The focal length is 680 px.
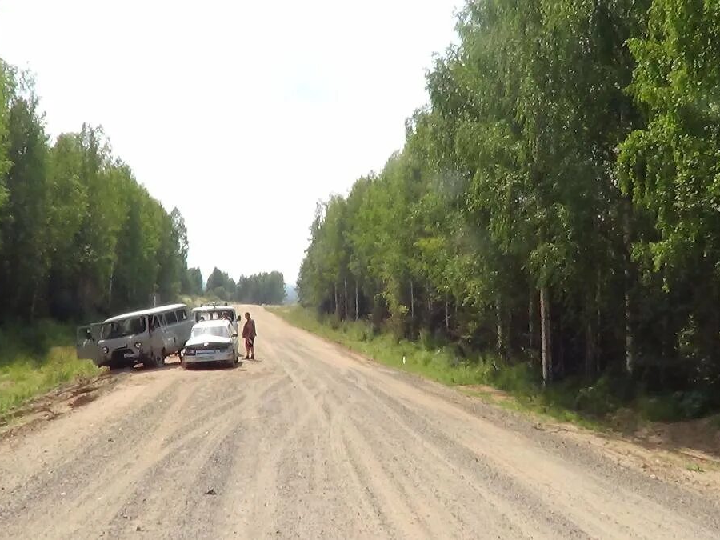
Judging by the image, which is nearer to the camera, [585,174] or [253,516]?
[253,516]

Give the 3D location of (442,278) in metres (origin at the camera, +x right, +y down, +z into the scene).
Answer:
(3.05, 0.33, 25.18)

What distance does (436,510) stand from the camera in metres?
7.11

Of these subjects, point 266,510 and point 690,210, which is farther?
point 690,210

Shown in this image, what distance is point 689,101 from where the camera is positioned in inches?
440

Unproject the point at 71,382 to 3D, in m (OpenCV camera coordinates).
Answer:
(-8.94, 3.50, 20.59)

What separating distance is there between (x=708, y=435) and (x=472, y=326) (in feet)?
49.9

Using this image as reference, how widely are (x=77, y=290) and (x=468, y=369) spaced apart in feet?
102

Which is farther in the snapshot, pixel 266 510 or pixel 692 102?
pixel 692 102

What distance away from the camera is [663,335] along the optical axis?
16.7 meters

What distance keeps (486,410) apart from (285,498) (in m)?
9.45

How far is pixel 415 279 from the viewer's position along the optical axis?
39692 millimetres

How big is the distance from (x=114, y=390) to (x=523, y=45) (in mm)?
13572

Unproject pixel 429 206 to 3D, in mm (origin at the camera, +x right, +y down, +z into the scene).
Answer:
(2382, -2212, 23542)

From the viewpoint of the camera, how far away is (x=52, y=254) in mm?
39292

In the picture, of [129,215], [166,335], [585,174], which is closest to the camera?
[585,174]

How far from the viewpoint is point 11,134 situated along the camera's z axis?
1345 inches

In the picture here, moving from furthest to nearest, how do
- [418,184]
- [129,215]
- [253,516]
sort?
[129,215], [418,184], [253,516]

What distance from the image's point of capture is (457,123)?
807 inches

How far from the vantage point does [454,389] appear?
69.5 feet

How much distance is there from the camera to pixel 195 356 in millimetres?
22008

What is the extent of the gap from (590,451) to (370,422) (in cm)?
384

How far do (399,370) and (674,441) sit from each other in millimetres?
14927
